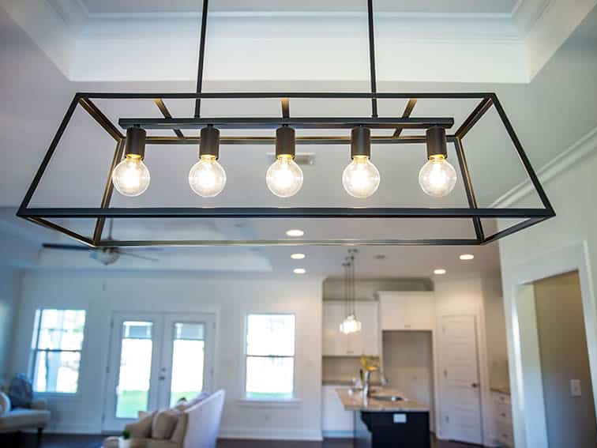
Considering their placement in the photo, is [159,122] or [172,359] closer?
[159,122]

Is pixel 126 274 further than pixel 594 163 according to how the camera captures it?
Yes

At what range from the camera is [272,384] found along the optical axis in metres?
7.58

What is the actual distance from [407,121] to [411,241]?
461mm

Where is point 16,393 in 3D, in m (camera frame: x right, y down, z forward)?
(-4.19, 2.52, 6.71)

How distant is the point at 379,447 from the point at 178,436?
6.67 feet

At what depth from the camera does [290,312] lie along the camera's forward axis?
780 cm

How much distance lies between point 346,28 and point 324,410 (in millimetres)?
6897

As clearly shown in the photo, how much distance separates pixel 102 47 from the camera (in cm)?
197

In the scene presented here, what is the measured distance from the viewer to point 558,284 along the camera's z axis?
3.32 m

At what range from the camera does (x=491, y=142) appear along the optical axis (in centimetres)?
248

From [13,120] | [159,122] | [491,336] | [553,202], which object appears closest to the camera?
[159,122]

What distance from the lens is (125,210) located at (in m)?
1.20

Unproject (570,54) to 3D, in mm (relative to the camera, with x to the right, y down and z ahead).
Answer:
(1012, -632, 1689)

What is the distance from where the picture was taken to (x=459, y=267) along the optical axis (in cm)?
663

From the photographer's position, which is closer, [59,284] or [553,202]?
[553,202]

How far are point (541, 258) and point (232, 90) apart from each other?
2293 millimetres

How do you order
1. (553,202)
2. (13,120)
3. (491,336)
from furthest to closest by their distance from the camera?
1. (491,336)
2. (553,202)
3. (13,120)

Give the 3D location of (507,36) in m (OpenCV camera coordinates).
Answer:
(0.88, -0.79, 1.92)

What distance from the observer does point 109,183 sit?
1.47 m

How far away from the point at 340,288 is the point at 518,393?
17.8ft

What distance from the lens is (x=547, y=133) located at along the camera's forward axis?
2.34m

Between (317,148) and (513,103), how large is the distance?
1034mm
